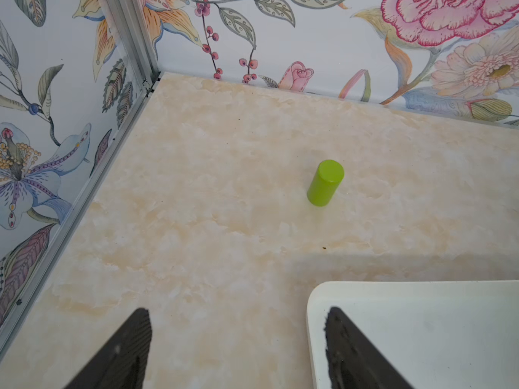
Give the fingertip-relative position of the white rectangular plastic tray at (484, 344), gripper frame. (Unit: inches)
right: 9.5 / down: 6.4 / forward: 3.6
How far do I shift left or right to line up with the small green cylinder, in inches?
right: 4.0
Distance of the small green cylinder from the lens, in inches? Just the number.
11.3
